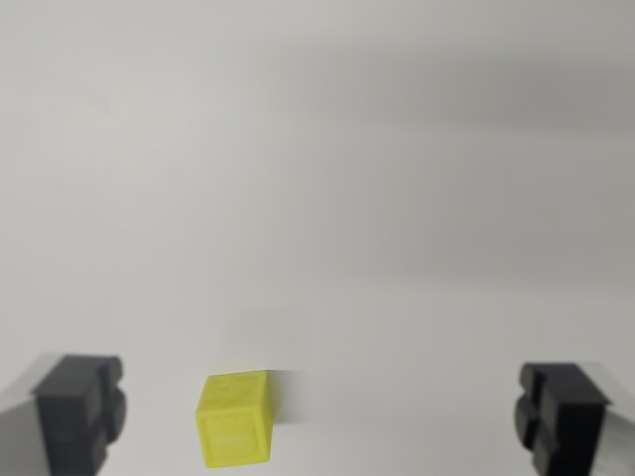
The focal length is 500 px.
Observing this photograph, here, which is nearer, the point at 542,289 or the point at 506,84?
the point at 506,84

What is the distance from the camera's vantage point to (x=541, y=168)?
1.353ft

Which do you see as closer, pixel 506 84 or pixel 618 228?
pixel 506 84

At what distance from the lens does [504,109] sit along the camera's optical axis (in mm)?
398

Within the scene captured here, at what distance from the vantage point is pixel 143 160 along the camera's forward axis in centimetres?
40.2

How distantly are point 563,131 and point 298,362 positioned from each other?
0.298 metres

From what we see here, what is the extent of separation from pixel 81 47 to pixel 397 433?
42.9 cm

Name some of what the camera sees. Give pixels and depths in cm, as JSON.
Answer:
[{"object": "plain white tabletop", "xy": [327, 198], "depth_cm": 41.5}]

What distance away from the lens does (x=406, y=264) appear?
0.434m

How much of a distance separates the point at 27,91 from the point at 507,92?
1.209ft

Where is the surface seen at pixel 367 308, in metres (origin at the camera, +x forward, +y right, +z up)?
(0.446, 0.038, -0.062)

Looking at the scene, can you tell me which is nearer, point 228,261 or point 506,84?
point 506,84

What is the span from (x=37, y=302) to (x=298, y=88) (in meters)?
0.288

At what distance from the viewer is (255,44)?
1.240 ft

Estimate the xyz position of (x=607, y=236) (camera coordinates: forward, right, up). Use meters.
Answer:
(0.432, 0.241, 0.003)

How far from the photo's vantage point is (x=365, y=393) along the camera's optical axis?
18.57 inches

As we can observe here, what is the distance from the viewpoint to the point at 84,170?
0.403 metres

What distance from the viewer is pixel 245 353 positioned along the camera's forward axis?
1.495ft
